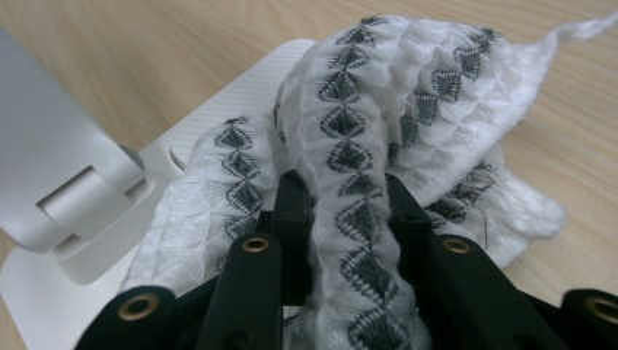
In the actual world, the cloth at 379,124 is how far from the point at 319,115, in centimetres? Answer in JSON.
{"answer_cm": 1.4}
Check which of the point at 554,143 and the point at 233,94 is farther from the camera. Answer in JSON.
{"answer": "point at 233,94"}
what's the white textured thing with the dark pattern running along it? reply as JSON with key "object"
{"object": "cloth"}
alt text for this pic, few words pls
Gripper holding a bunched patterned white cloth
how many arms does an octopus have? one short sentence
An octopus has eight arms.
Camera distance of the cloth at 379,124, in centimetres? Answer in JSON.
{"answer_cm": 7.3}
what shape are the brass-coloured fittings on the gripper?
They are round rings with a hole in the middle.
